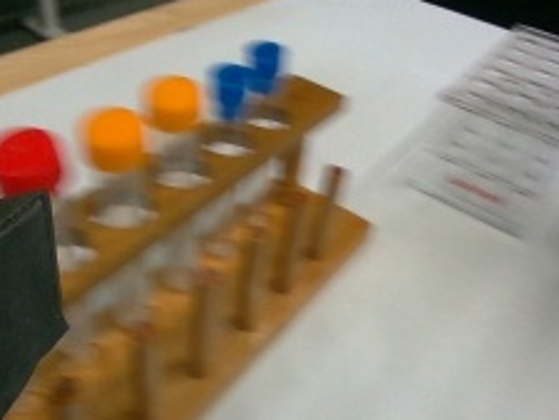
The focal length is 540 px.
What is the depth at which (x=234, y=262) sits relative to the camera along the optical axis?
280mm

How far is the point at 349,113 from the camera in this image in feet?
1.428

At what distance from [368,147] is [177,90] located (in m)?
0.238

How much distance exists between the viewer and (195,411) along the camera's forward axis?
0.216 meters

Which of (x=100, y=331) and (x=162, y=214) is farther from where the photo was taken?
(x=100, y=331)

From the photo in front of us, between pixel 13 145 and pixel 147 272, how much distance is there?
0.110 meters

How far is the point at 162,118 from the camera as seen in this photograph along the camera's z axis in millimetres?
183

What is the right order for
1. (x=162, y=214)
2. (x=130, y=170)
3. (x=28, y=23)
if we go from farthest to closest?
(x=28, y=23)
(x=162, y=214)
(x=130, y=170)

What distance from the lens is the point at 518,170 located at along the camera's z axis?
324mm

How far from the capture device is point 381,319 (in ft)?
0.923

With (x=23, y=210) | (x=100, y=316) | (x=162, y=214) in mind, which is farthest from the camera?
(x=100, y=316)

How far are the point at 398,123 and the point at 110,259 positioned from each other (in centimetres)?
30.6

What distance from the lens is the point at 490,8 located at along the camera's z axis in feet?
3.476

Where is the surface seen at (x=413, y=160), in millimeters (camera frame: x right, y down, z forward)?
(97, -36, 393)

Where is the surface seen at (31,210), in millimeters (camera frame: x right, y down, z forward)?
(-36, 0, 78)

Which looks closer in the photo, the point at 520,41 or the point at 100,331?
the point at 100,331

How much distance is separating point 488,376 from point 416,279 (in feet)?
0.208

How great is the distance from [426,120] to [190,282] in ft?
0.865

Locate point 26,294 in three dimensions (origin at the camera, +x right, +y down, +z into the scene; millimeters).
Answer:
(-37, 12, 78)

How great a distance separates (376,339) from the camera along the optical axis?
0.893ft

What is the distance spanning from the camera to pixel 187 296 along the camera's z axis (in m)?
0.260

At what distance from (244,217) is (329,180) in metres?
0.066

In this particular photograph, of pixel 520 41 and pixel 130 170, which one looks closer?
pixel 130 170
